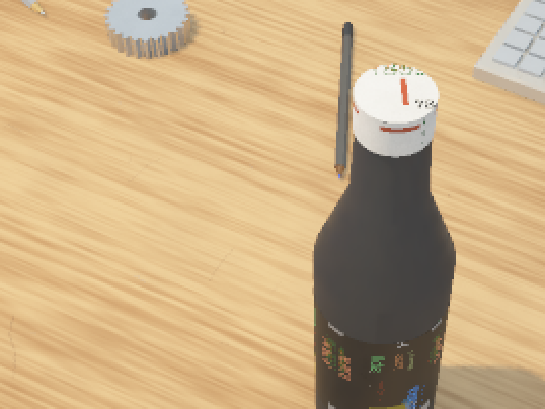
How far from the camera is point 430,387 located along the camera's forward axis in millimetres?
475

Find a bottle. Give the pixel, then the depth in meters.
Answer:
[383,280], 0.400 meters

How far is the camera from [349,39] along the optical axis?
0.71m

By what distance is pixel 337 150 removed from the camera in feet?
2.12

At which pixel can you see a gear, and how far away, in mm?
(148,23), 716 mm

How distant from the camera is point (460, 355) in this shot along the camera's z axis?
21.75 inches

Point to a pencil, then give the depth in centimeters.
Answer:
(343, 100), 67.5 centimeters

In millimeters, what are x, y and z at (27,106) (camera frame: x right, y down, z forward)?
(-158, -64, 691)

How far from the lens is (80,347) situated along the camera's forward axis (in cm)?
56.9

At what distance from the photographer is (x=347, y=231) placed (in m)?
0.40

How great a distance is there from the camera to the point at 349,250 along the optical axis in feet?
1.31

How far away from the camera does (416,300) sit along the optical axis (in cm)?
40.7
